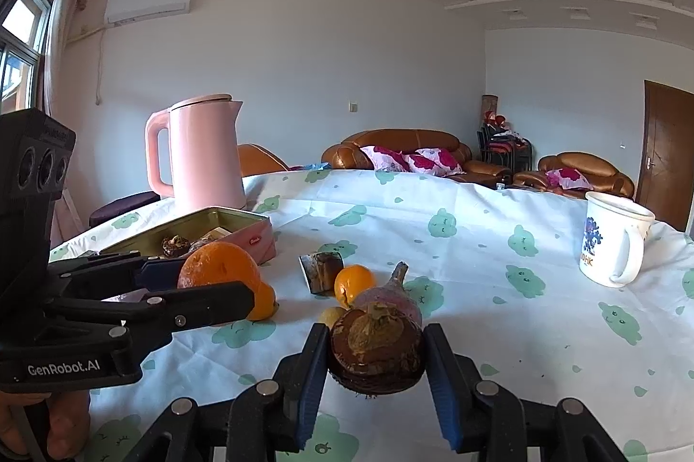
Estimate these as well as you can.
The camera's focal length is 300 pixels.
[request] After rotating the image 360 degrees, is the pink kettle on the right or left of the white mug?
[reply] left
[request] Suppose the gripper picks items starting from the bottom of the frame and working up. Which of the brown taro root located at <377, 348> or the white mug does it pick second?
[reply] the white mug
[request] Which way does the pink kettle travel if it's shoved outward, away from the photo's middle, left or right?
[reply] left
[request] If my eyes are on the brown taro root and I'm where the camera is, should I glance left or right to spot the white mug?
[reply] right
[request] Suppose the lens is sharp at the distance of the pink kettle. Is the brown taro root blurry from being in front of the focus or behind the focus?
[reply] in front of the focus
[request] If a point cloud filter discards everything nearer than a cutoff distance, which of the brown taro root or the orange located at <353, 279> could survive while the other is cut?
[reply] the orange
